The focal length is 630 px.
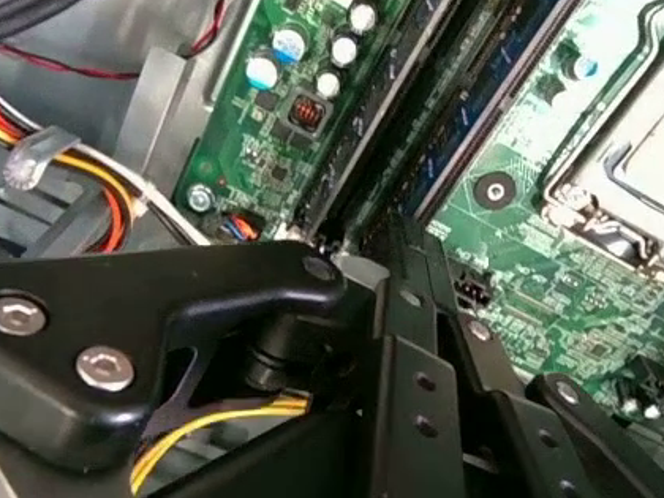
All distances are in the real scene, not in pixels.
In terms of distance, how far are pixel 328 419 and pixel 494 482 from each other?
0.085 ft

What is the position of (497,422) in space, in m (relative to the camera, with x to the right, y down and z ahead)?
(0.026, 0.027, 0.096)

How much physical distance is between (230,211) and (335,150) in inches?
1.63

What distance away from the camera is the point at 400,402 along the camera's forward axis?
0.278 ft

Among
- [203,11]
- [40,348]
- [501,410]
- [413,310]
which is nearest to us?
[40,348]

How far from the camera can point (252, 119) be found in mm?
173

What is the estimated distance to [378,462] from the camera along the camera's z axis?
0.240ft

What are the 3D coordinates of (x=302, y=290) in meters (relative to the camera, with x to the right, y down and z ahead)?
(-0.005, 0.007, 0.108)

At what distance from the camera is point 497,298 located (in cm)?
19.7

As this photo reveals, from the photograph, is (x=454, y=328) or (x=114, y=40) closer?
(x=454, y=328)

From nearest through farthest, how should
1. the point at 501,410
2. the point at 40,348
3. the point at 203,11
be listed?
the point at 40,348
the point at 501,410
the point at 203,11

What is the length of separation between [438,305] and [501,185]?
0.061 metres

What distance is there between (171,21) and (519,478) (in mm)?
148

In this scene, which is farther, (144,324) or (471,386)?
(471,386)

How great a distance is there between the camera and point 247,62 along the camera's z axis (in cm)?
16.2

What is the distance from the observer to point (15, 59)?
183 mm

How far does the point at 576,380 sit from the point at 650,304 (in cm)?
3.7

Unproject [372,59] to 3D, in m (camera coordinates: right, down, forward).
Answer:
(0.010, -0.046, 0.156)

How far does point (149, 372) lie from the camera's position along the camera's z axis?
0.077 m

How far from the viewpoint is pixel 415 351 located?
0.098m

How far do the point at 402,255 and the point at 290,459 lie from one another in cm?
7.4

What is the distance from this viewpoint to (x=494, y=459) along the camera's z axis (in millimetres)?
93

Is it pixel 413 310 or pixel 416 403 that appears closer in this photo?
pixel 416 403
